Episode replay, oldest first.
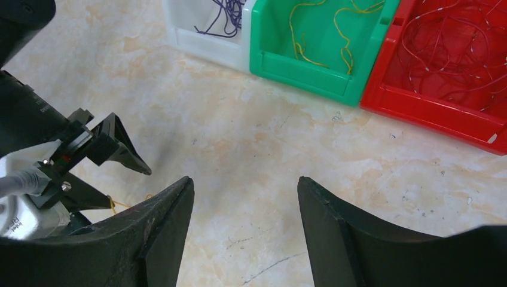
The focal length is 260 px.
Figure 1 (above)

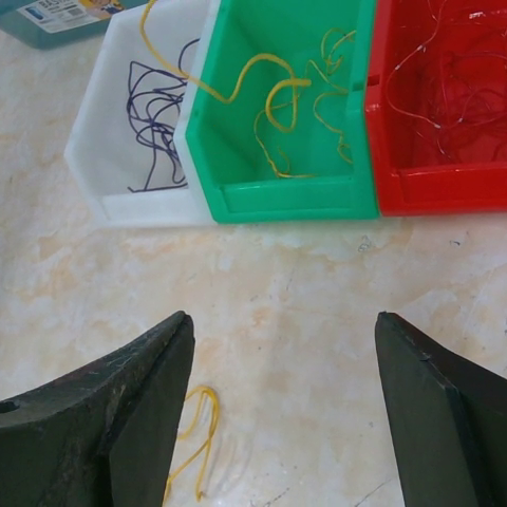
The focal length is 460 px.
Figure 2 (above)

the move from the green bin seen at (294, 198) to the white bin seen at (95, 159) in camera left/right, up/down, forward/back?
Left 15.9 cm, up 4.1 cm and forward 7.0 cm
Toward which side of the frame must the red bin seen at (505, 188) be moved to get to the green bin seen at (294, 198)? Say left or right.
Left
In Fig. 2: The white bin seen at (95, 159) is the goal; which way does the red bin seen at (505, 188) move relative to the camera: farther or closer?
Farther
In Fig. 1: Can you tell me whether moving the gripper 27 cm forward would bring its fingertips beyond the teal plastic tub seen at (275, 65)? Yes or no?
Yes
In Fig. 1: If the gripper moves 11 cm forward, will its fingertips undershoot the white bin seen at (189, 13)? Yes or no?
Yes
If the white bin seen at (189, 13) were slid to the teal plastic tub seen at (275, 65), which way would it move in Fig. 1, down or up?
Down
